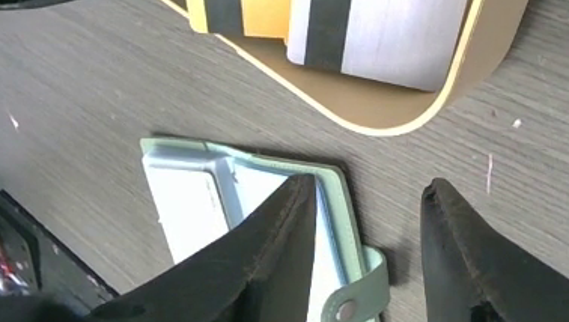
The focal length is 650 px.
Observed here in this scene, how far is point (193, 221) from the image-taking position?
36.8 cm

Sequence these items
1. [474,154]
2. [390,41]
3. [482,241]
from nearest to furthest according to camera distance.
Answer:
[482,241], [390,41], [474,154]

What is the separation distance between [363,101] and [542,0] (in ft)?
0.215

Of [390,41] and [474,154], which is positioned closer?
[390,41]

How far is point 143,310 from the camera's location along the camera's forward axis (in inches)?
3.02

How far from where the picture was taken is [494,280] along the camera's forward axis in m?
0.083

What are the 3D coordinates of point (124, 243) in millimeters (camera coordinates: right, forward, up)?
(-112, 492, -58)

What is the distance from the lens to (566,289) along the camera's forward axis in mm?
79

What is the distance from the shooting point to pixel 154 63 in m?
0.361

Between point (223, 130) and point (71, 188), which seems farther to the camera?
point (71, 188)

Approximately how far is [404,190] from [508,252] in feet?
0.555

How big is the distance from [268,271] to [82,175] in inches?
16.89

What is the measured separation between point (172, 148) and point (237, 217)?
0.058 meters

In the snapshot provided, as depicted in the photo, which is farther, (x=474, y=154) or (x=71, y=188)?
(x=71, y=188)

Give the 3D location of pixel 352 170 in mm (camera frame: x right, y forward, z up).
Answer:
(30, 280, -4)

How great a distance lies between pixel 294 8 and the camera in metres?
0.210

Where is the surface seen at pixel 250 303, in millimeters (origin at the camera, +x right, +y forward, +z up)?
(-4, 80, -17)

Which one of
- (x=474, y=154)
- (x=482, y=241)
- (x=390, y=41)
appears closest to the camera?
(x=482, y=241)

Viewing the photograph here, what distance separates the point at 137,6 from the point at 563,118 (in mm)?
235

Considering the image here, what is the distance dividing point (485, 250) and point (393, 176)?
0.170 meters

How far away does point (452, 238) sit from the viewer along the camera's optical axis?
0.100 m

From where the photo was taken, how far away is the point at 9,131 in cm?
56.6

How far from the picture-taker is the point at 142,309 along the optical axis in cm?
7.7
